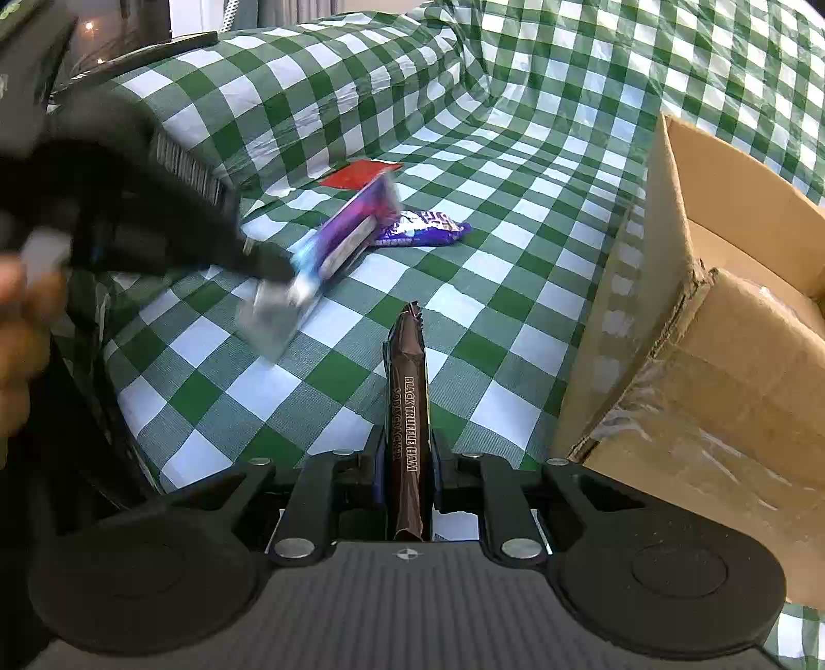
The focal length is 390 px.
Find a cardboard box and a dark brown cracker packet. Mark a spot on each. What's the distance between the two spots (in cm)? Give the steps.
Cardboard box: pixel (694, 399), depth ~ 9.8 cm
Dark brown cracker packet: pixel (408, 485), depth ~ 11.7 cm
Difference in the image plane ~ 9.5 cm
Depth difference = 11.7 - 9.8 = 1.9 cm
Distance = sqrt(difference in the image plane**2 + depth difference**2) = sqrt(9.5**2 + 1.9**2) = 9.7 cm
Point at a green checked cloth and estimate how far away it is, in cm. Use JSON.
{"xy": [516, 112], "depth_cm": 50.7}
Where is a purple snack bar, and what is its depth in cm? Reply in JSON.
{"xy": [413, 229], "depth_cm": 29.1}
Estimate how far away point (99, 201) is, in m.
0.094
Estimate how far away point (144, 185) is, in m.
0.096
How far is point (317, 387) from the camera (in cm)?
20.7
